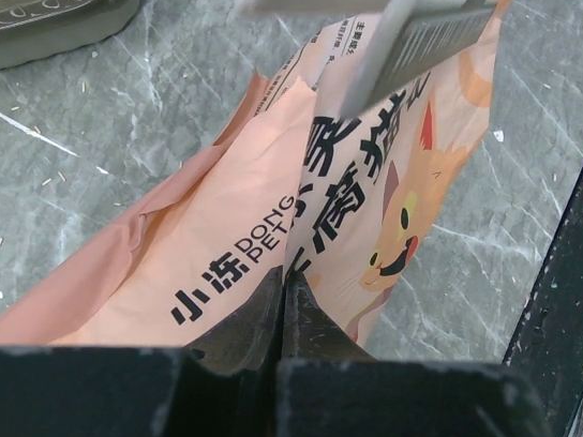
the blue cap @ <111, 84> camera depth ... no blue cap in this image
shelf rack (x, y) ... not found
farthest of the surface at <116, 89> and the pink bag @ <232, 250> ... the surface at <116, 89>
d(the surface at <331, 255>, the surface at <198, 209>) ... 60 millimeters
